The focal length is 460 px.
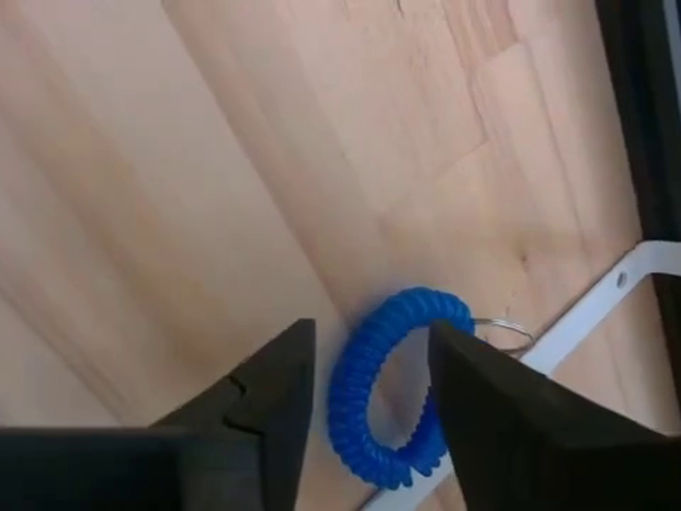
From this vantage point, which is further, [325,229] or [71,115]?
[325,229]

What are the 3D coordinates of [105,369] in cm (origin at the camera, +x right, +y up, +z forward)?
(-5.0, -2.4, 9.7)

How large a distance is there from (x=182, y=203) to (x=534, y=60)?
115mm

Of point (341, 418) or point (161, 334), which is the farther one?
point (341, 418)

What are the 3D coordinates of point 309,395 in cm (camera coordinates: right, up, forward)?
(-0.6, -2.8, 9.3)

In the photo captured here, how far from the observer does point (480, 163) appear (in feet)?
0.455

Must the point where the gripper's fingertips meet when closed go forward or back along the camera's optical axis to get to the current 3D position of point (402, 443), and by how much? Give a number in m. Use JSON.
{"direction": "forward", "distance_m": 0.031}

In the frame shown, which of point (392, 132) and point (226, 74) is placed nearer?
point (226, 74)

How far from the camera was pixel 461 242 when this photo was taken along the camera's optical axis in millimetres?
140

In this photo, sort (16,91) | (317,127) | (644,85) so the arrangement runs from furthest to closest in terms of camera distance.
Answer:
1. (644,85)
2. (317,127)
3. (16,91)

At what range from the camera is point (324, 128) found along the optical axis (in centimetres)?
11.3

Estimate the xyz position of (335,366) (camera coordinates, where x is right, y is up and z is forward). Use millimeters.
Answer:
(-1, -30, 125)

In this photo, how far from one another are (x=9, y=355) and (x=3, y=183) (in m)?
0.033

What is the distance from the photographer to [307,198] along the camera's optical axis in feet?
0.372

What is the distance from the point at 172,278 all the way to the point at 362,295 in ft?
0.164

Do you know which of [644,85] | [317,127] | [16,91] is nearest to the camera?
[16,91]

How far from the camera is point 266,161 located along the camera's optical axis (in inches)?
4.21

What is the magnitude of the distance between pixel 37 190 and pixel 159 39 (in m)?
0.038

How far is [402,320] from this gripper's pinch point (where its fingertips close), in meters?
0.015

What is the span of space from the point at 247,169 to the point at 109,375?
0.054 m

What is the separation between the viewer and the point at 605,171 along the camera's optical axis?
6.60 inches

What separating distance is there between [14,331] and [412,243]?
0.096 m

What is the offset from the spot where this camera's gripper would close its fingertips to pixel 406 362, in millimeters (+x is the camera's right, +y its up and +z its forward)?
(10, -13, 27)

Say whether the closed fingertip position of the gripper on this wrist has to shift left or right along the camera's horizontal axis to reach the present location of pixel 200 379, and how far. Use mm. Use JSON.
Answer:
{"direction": "left", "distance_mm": 43}

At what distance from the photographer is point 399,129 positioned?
0.123m

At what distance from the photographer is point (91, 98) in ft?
0.290

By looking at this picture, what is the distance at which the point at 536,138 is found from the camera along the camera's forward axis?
148mm
